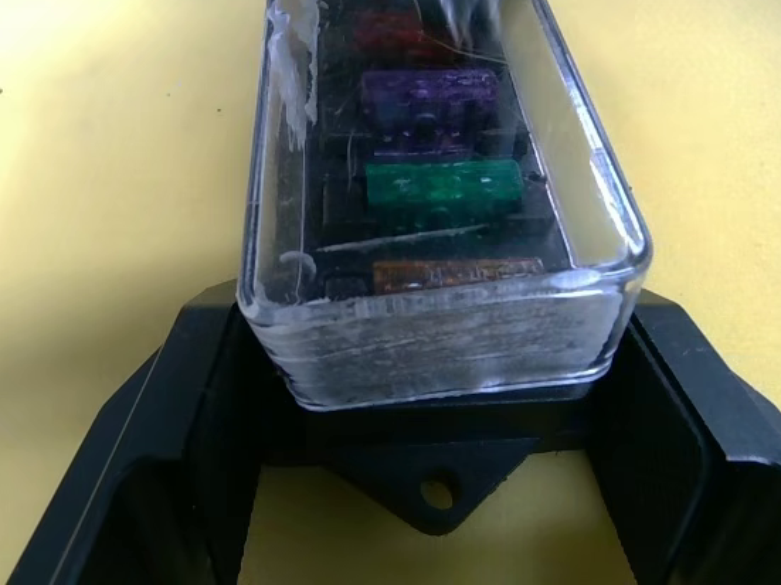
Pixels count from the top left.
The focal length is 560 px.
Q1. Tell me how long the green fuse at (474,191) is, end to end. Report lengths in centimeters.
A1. 2.0 cm

